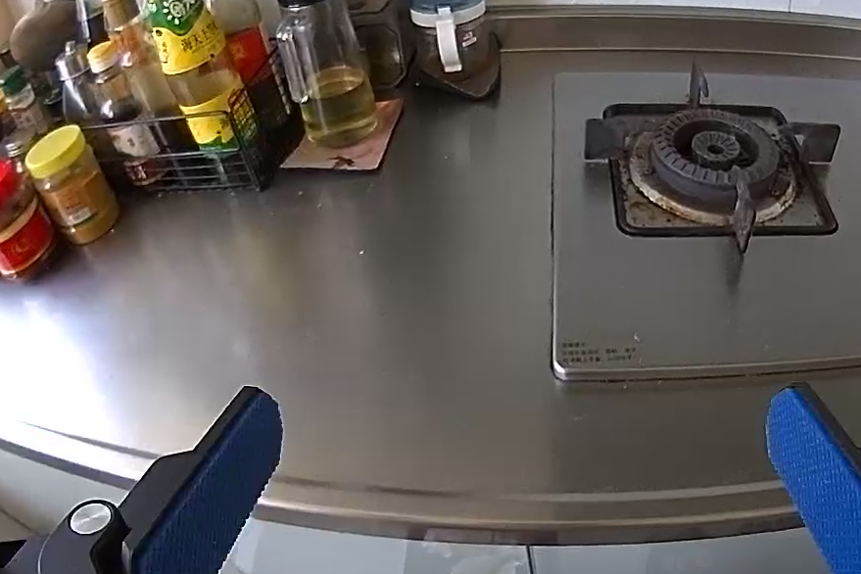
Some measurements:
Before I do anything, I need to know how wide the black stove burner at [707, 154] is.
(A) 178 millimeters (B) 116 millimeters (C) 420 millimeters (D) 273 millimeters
B

